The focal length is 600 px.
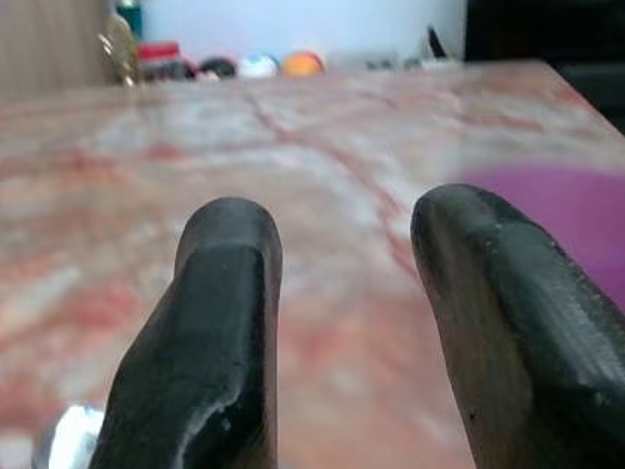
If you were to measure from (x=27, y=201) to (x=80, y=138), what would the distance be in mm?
190

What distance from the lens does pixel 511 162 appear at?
48.4cm

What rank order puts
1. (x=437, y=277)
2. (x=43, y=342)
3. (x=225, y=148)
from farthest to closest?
(x=225, y=148) > (x=43, y=342) > (x=437, y=277)

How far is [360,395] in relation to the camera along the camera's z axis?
9.69 inches

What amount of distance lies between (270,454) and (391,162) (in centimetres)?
44.4

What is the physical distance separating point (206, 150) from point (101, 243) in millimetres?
200

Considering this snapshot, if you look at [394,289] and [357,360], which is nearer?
[357,360]

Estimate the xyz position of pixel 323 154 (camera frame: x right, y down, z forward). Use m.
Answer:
(0.010, -0.071, 0.534)

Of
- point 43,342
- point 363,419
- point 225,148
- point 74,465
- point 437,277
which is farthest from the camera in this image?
point 225,148

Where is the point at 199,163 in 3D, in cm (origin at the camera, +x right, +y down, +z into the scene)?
(-10.3, -6.4, 54.1)

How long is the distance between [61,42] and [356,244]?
1.137m

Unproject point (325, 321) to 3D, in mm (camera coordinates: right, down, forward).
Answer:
(6, 43, 296)

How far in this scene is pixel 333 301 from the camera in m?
0.312

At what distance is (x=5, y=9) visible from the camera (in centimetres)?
109.5

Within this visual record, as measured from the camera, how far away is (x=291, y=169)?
50.4cm

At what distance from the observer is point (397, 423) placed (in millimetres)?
231

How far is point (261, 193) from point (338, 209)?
0.070 m

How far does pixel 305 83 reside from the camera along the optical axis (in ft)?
2.655

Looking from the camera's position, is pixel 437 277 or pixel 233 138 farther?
pixel 233 138

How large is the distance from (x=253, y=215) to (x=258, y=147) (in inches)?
18.82

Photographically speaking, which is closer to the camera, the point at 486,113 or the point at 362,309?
the point at 362,309

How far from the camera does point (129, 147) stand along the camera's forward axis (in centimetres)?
61.1

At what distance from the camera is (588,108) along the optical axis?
610 mm
